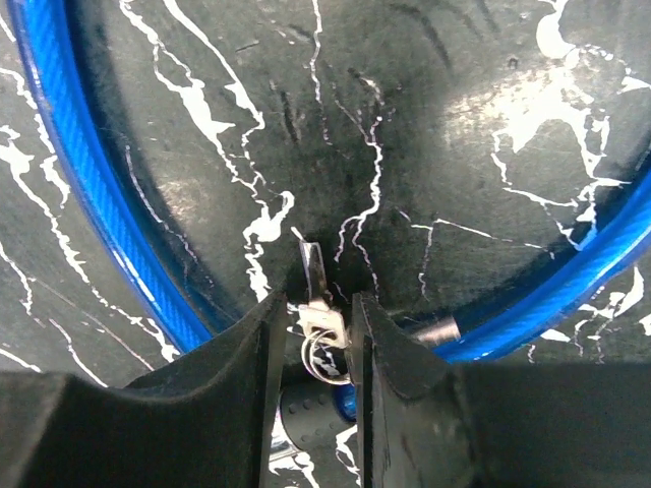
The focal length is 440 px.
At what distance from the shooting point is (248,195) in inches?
5.35

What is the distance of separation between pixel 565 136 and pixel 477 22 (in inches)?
1.48

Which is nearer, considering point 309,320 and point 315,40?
point 315,40

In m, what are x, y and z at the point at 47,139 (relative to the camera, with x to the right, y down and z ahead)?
(-0.084, -0.031, 0.135)

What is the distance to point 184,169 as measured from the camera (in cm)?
13.4

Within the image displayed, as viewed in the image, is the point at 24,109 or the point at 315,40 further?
the point at 24,109

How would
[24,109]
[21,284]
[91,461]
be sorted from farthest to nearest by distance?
[21,284] > [24,109] > [91,461]

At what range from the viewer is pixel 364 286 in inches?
5.83

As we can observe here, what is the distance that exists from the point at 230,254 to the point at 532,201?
9.5cm

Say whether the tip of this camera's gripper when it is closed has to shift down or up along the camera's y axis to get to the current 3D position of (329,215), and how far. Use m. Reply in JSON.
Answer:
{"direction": "up", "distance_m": 0.028}

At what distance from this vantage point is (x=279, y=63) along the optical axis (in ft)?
0.374

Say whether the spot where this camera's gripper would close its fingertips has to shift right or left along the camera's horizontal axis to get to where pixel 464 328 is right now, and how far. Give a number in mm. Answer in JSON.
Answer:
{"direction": "right", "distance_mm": 51}

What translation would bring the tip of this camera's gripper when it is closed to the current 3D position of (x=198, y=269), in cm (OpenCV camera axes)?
(-4.1, -1.0, 0.5)

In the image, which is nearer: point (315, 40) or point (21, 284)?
point (315, 40)

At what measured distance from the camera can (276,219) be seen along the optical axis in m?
0.139

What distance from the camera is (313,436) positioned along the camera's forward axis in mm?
158

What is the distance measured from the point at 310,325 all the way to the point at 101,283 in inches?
3.13

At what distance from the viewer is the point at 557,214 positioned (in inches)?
4.92

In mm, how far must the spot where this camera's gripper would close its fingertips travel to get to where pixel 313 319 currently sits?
7

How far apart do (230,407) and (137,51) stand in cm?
9.6

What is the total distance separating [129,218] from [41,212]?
0.125 feet

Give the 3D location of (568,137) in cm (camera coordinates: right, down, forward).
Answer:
(6.4, -2.8, 11.3)

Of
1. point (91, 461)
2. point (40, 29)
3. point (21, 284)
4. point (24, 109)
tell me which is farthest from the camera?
point (21, 284)

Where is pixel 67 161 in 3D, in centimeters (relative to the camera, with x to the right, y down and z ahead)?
(-7.1, -2.3, 12.3)

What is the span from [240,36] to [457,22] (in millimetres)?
53

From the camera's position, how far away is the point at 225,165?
0.131m

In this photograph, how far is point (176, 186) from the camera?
0.137m
